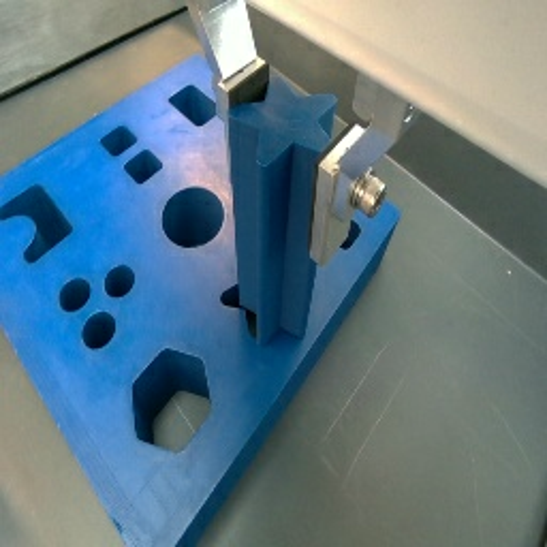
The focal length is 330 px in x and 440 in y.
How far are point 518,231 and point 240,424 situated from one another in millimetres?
276

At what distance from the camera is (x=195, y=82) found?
0.304 meters

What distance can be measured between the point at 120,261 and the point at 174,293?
1.60 inches

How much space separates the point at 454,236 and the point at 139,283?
0.895 ft

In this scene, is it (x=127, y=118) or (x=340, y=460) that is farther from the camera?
(x=127, y=118)

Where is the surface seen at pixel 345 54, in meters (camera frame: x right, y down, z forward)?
(0.019, -0.041, 0.083)

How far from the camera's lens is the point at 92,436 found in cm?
16.6

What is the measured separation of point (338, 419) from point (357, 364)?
0.036m

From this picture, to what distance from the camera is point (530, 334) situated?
0.868 ft

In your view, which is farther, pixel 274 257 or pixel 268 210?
pixel 274 257

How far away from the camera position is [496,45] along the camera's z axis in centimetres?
6.2

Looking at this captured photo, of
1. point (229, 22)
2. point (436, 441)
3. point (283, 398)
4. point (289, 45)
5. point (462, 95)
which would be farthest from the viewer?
point (289, 45)

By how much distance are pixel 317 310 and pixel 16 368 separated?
0.211 metres

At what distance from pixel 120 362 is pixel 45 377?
39 millimetres

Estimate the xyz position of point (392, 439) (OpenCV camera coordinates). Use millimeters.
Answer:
(84, 84, 223)

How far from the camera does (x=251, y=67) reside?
12.5 cm

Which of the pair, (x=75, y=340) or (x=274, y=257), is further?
(x=75, y=340)

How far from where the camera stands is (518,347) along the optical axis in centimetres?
25.9

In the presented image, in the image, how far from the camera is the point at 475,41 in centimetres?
6.4

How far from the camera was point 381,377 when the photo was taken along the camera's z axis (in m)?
0.242

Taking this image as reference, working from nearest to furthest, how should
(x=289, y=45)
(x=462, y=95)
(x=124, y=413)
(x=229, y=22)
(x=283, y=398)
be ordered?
1. (x=462, y=95)
2. (x=229, y=22)
3. (x=124, y=413)
4. (x=283, y=398)
5. (x=289, y=45)

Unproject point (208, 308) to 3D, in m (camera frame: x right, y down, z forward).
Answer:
(-0.036, 0.016, 0.202)

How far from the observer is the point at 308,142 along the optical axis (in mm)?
116
